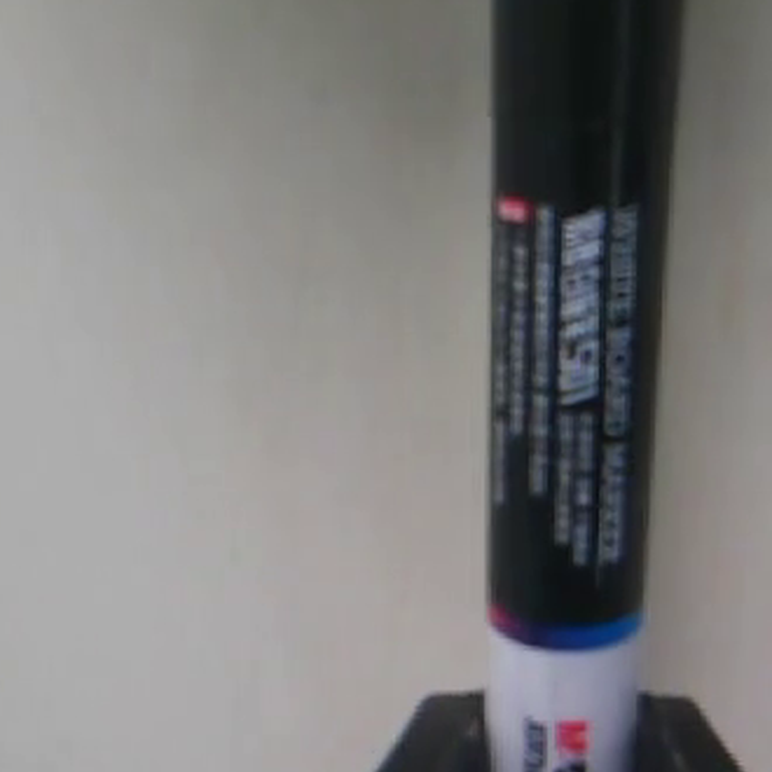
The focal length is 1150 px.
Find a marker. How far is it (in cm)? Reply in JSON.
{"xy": [586, 36], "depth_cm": 7.8}
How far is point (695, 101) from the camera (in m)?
0.110
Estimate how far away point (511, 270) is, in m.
0.085
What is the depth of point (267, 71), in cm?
11.9
